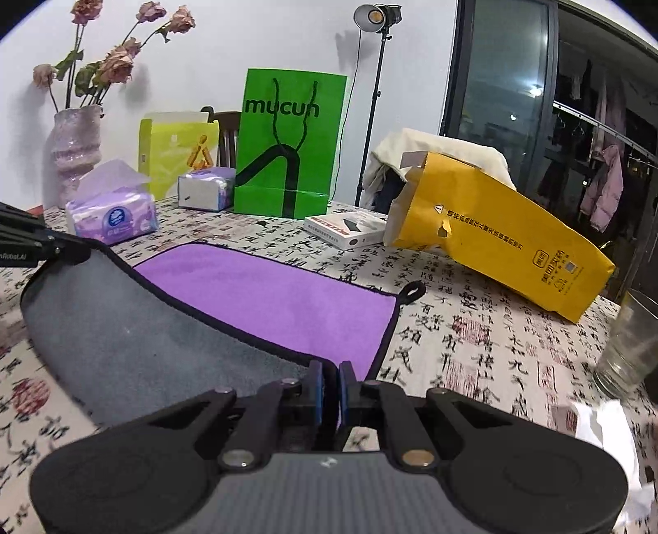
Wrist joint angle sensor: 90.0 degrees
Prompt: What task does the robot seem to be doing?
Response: Handling or folding a cloth

Prompt: What depth does the camera see the point at (543, 194) at?
Response: 236.8 cm.

Prompt: what is distance of the green bag at pixel (290, 143) to the camera
Response: 46.0 cm.

Prompt: So how far away from us is the point at (285, 284) in this picture?
Response: 31.1 cm.

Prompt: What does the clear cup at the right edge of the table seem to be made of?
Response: Clear glass or plastic

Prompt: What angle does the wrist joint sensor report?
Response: The wrist joint sensor reports 90.0 degrees.

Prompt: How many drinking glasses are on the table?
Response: One

